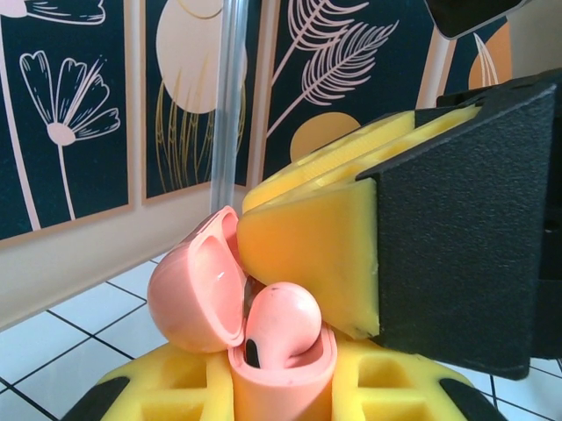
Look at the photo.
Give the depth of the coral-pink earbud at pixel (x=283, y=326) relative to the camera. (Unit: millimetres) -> 65 mm
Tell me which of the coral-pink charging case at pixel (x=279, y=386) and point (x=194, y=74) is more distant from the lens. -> point (x=194, y=74)
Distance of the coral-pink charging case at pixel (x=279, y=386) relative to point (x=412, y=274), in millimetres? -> 33 mm
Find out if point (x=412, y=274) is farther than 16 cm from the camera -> no
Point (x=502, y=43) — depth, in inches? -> 22.4 in
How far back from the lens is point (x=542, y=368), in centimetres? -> 51.0 cm
